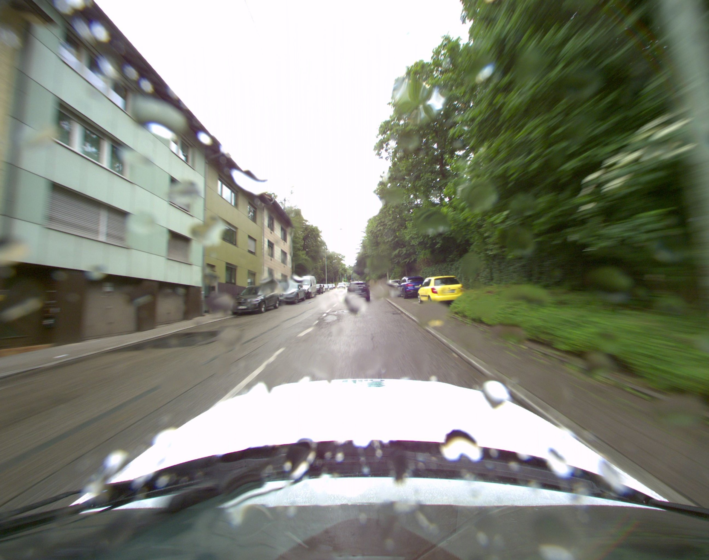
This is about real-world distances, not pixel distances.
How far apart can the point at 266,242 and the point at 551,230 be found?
899 inches

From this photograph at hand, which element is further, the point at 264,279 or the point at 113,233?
the point at 264,279

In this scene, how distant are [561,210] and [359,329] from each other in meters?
5.80

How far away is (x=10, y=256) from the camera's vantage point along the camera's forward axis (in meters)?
6.65

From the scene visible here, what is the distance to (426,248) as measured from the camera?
22.3 meters

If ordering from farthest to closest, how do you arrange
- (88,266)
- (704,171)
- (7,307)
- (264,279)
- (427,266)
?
(427,266) → (264,279) → (88,266) → (7,307) → (704,171)

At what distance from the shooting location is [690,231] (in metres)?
2.86

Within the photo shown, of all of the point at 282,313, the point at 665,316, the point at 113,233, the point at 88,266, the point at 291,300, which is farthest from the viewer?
the point at 291,300

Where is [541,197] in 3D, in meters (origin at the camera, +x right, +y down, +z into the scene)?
(3.99, -1.75, 5.82)

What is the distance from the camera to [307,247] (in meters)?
73.5

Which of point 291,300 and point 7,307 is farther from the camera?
point 291,300

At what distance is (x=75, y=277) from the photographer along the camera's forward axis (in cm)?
827

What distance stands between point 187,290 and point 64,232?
6.11m

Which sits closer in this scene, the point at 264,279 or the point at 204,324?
the point at 204,324

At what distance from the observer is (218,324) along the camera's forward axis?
36.7 feet

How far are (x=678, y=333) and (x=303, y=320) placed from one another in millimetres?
9971

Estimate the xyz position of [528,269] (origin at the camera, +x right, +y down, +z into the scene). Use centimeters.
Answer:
(626, -32, 985)

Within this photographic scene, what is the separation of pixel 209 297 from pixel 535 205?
16.7 m

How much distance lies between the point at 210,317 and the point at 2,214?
831cm

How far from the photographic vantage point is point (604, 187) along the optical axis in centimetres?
364

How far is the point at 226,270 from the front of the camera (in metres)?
18.6

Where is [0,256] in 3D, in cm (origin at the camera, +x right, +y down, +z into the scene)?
(-882, -53, 652)

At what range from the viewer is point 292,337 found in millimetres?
7389
